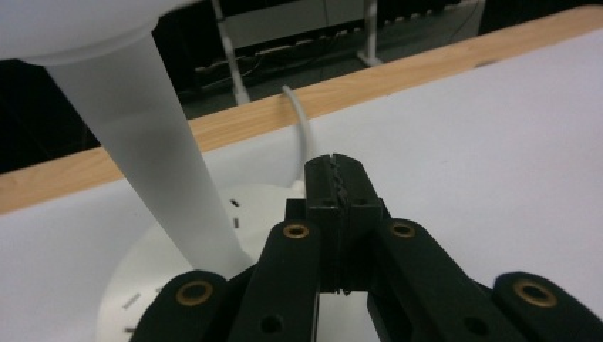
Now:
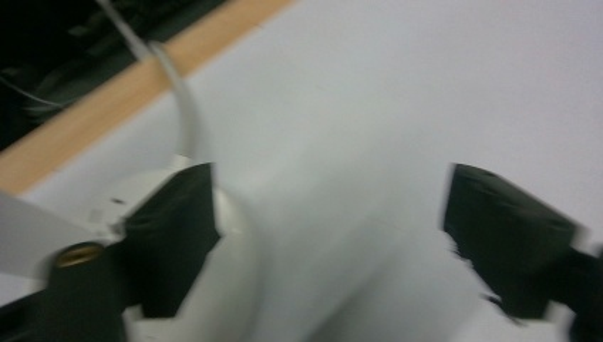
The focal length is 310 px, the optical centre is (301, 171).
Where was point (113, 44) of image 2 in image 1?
[223, 87]
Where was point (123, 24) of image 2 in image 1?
[237, 75]
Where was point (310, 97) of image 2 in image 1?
[433, 169]
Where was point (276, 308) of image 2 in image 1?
out of view
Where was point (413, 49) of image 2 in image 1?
[553, 153]
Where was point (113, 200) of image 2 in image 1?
[231, 201]
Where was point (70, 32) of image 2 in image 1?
[196, 69]
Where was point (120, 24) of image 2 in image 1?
[235, 74]
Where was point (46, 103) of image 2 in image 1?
hidden
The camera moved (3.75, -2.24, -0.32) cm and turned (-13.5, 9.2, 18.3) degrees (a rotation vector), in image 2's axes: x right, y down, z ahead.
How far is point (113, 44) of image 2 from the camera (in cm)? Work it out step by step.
In image 1: (223, 87)
Lens distortion: small
Corrected for the turn = (223, 87) rotated by (13.5, -9.2, -18.3) degrees = (118, 38)
Disparity in y = 38 - 44 = -6 px, too small to triangulate
Estimated depth ~ 158.2 cm
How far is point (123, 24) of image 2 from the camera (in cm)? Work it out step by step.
In image 1: (237, 75)
Lens distortion: small
Corrected for the turn = (237, 75) rotated by (13.5, -9.2, -18.3) degrees = (129, 19)
Disparity in x = 129 - 123 = 6 px, too small to triangulate
Estimated depth ~ 142.2 cm
